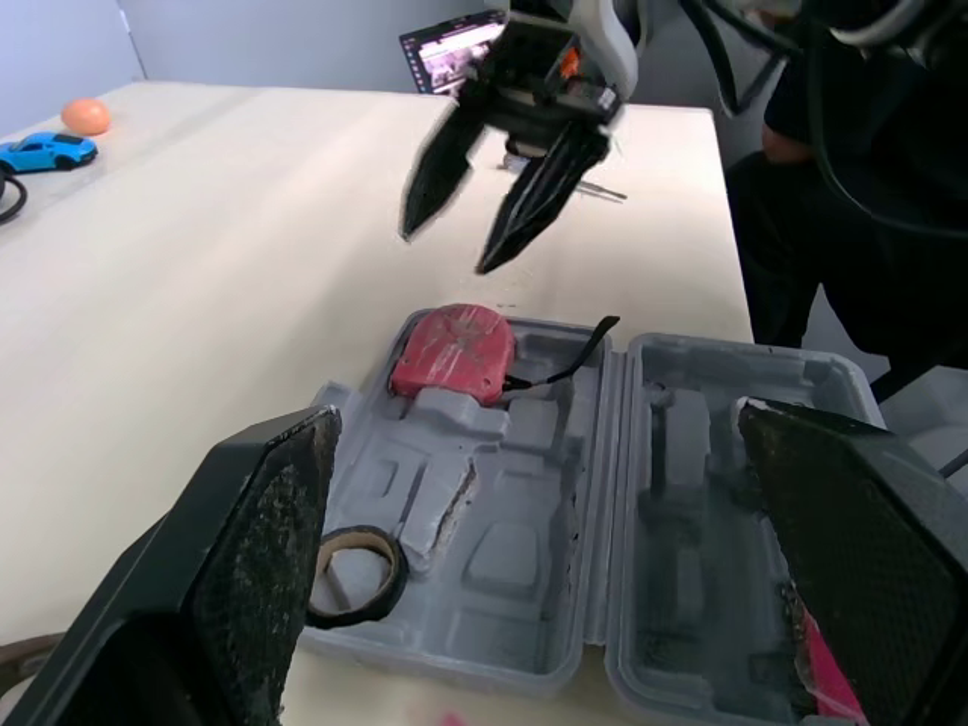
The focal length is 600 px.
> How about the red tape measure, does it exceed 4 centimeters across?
yep
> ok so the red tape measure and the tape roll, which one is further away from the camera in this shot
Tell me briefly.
I think the red tape measure.
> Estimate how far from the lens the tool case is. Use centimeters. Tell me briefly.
It's roughly 23.7 centimeters from the lens.
